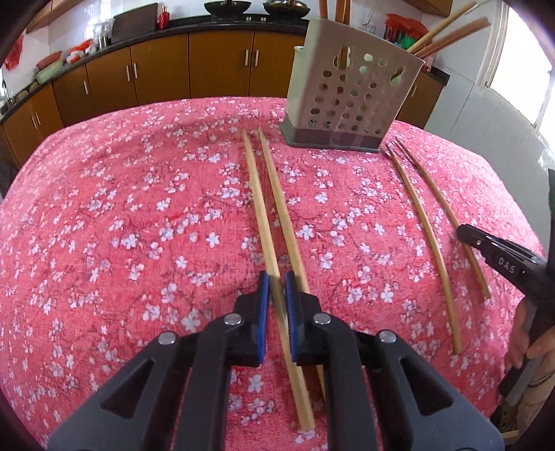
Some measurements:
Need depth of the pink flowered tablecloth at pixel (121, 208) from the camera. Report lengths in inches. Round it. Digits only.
6
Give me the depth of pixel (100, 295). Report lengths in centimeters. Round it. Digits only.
10
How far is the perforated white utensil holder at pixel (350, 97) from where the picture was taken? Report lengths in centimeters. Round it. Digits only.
18
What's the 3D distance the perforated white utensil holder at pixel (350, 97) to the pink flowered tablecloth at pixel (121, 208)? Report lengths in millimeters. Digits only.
235
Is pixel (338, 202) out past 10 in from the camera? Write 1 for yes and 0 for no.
0
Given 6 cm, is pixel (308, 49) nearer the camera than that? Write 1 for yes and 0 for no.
0
